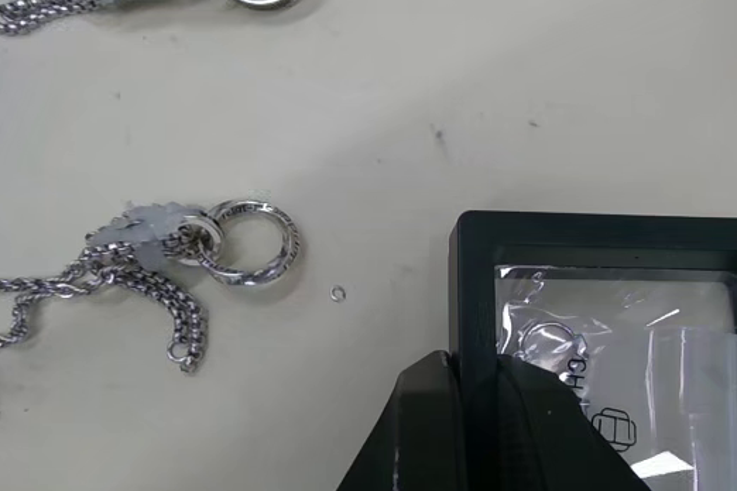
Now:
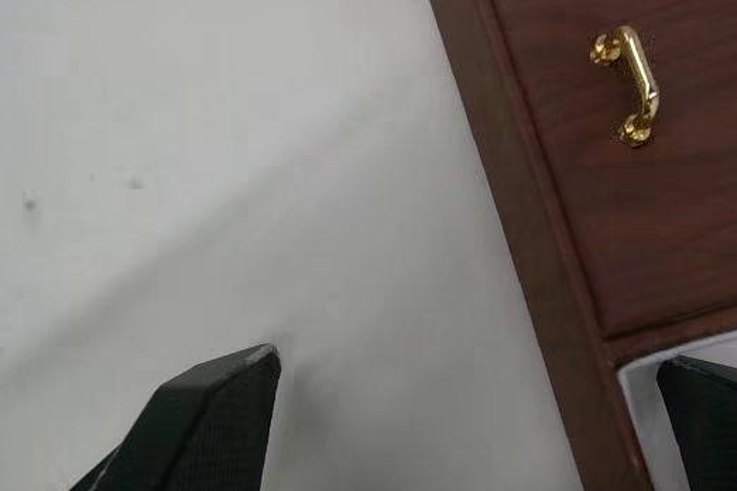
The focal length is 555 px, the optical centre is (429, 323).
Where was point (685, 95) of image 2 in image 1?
out of view
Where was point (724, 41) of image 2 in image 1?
out of view
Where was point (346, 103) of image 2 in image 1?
[711, 86]
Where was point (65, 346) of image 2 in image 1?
hidden
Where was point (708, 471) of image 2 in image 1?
on the gripper
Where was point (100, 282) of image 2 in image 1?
hidden
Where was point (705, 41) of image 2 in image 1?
out of view
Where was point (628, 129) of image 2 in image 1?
out of view
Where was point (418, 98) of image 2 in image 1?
out of view
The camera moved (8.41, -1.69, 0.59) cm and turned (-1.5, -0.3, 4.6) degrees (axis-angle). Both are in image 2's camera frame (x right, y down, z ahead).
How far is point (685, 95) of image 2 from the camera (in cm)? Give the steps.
In image 1: out of view, so can't triangulate
Depth by eye ≈ 9.8 cm
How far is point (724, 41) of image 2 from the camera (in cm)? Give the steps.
In image 1: out of view, so can't triangulate
Depth by eye ≈ 10.1 cm
